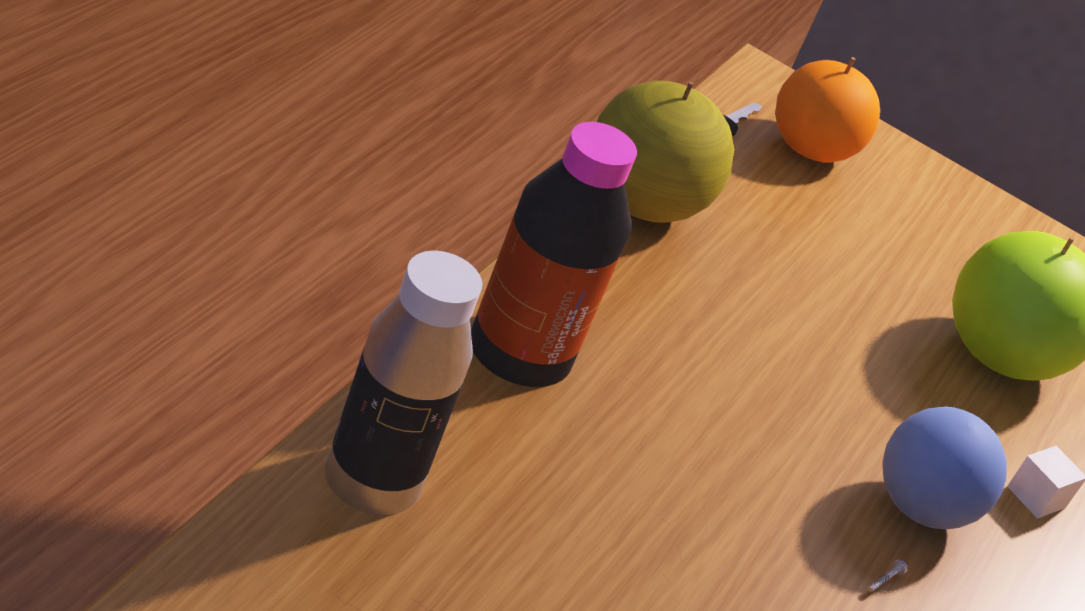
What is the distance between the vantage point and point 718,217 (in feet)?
3.312

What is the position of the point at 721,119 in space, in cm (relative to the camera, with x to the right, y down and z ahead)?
(9.3, -9.7, 96.2)

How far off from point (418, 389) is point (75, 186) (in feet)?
4.531

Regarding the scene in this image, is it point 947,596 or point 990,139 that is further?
point 990,139

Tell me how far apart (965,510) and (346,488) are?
11.16 inches

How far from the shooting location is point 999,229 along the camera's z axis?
1089mm

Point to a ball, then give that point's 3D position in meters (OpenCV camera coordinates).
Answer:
[944, 467], at (0.181, 0.073, 0.834)

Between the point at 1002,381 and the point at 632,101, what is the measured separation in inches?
9.66

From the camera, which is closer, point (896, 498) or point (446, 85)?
point (896, 498)

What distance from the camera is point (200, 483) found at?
1.753 m

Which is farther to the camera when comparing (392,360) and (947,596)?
(947,596)

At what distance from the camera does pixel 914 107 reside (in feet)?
4.510

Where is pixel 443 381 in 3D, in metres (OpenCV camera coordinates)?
(-0.039, 0.030, 0.725)

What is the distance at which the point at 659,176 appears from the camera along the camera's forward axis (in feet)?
3.090

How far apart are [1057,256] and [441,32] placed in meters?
1.617

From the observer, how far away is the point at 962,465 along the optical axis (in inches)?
32.80

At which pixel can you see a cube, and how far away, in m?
[1046, 481], 0.891 m

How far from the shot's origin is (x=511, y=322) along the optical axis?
0.839 metres

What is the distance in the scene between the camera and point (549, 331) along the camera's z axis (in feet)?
2.746
